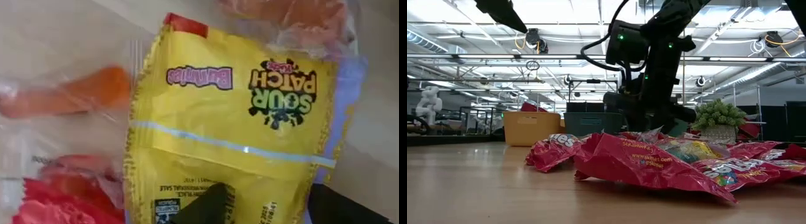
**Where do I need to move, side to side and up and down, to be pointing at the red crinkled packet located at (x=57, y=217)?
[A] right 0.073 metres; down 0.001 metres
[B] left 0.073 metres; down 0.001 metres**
[B]

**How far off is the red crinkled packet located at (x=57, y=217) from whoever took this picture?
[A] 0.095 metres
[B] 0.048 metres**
[A]

